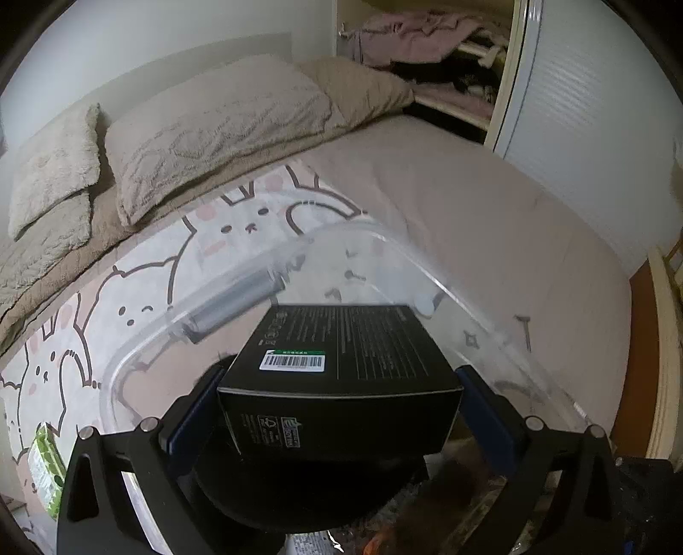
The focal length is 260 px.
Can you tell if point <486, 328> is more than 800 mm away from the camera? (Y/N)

N

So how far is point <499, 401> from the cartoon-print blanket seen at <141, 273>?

585 mm

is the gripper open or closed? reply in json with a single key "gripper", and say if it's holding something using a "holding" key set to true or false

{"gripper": "closed", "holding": true}

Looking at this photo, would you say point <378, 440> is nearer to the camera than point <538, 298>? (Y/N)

Y

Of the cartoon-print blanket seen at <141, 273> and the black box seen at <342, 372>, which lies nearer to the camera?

the black box

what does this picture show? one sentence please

a gripper is holding a black box with a barcode sticker over a clear plastic bin that's sitting on a bed.

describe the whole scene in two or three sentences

it's a bedroom with a bed covered in pale bedding, including a cartoon animal print, with fluffy pillows at the head. a clear plastic bin with some items in it sits on the bed, and a gripper holds a black box above it. behind the bed there's an open cupboard with clothes piled on its shelves.

